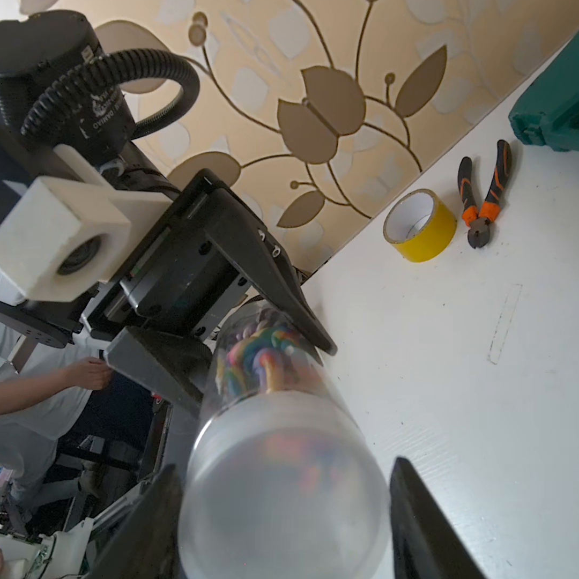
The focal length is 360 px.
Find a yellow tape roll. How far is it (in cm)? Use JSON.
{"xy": [423, 232], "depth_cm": 48.7}
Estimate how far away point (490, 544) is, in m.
0.308
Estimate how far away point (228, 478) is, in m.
0.082
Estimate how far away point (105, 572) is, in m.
0.063
